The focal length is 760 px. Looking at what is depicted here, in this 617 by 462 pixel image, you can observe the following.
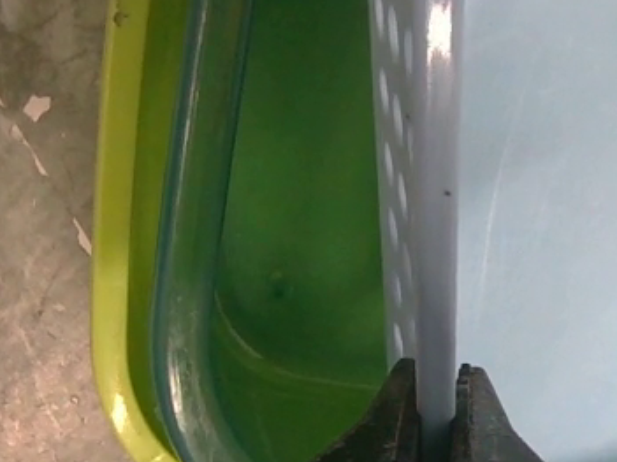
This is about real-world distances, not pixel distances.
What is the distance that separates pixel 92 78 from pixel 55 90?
1.2 cm

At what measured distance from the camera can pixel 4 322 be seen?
0.917 feet

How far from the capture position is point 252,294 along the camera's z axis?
0.30 m

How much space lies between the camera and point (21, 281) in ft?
0.91

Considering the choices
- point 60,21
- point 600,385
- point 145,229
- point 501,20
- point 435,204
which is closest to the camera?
point 435,204

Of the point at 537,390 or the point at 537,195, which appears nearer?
the point at 537,195

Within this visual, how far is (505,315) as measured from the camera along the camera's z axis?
0.674 feet

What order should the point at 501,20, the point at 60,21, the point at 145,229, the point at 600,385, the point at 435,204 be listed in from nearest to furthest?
the point at 435,204
the point at 501,20
the point at 145,229
the point at 600,385
the point at 60,21

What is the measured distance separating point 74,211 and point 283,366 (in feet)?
0.32

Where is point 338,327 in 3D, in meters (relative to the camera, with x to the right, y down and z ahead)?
(0.013, 0.040, 0.317)

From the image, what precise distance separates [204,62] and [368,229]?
13.4 centimetres

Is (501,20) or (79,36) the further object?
(79,36)

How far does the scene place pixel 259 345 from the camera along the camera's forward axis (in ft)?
1.01

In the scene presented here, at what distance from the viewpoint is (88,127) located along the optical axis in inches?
10.89

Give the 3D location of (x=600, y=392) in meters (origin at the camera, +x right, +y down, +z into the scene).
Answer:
(0.091, 0.051, 0.223)

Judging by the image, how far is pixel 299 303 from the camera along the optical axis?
30.9 centimetres

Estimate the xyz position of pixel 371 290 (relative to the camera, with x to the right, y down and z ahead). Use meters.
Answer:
(0.027, 0.025, 0.318)

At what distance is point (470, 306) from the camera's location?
0.20m

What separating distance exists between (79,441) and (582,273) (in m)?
0.19

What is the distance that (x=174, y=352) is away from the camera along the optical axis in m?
0.21

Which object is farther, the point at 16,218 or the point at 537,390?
the point at 16,218

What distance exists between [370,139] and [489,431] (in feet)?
0.70

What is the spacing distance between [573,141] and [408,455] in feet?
0.40
